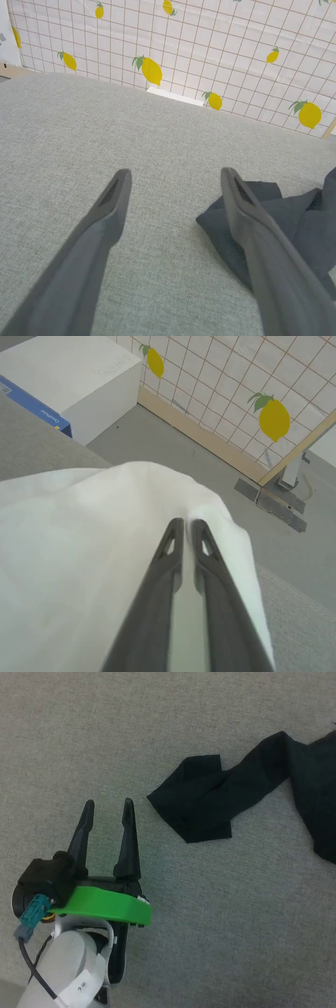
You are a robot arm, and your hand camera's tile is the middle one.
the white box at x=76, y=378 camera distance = 53 centimetres
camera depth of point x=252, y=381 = 50 centimetres
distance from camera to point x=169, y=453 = 70 centimetres
